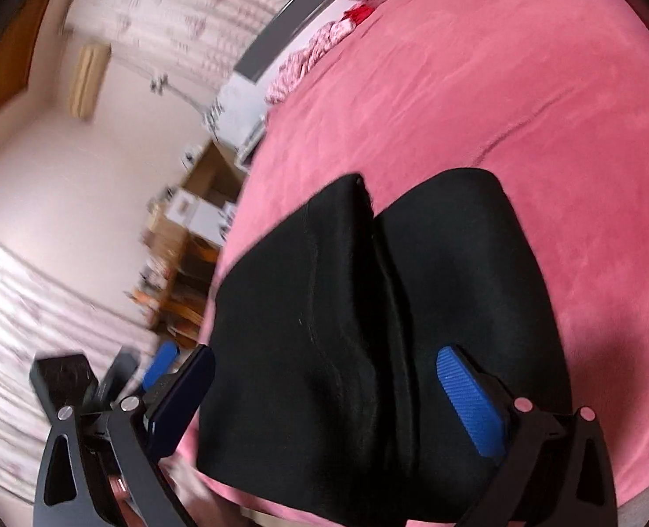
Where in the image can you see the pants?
(369, 308)

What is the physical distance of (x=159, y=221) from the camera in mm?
1369

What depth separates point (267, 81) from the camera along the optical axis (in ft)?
4.539

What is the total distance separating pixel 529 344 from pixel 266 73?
70.15 inches

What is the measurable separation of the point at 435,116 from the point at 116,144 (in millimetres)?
2524

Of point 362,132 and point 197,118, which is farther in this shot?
point 197,118

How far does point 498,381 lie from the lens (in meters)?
0.073

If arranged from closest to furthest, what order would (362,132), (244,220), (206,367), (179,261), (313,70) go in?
(206,367), (362,132), (244,220), (313,70), (179,261)

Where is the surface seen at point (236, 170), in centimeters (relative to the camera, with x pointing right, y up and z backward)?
(-71.2, 75.5, -204.3)

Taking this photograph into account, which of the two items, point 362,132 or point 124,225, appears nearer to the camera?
point 362,132

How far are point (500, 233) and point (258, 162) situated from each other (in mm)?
791

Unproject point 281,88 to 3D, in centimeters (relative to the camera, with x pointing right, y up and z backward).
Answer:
(-21.0, 87.4, -115.0)

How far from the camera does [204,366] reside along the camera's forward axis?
10.0 centimetres

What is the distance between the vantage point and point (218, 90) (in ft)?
4.799

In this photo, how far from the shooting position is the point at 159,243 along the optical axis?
146.3 cm

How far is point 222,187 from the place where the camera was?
2.142 metres

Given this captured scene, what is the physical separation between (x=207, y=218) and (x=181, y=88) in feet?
3.263

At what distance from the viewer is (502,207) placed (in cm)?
12.2
